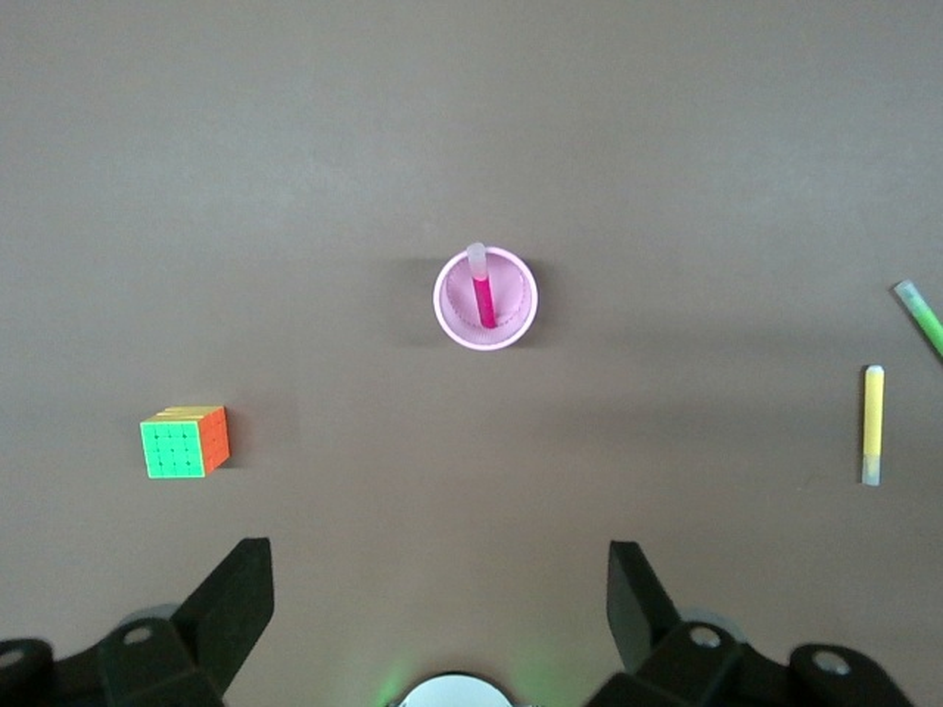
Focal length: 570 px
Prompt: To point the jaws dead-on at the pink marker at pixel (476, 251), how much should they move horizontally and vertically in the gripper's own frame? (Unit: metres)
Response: right: 0.011 m, up: 0.125 m

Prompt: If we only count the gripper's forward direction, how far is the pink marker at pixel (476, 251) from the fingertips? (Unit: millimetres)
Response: 326 mm

